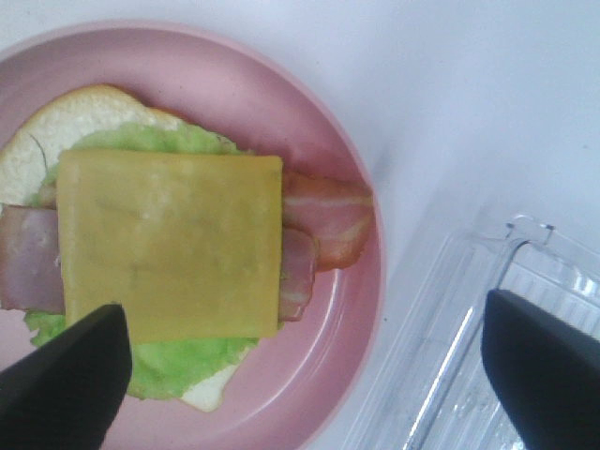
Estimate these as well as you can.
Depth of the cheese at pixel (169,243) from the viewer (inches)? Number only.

7

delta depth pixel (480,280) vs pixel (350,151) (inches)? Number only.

2

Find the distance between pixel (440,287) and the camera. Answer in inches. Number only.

10

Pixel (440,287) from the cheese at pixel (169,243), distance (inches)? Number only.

6

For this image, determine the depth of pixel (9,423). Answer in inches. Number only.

3

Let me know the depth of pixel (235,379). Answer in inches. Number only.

9

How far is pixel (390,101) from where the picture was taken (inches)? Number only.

10

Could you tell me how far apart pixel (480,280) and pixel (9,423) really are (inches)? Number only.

10

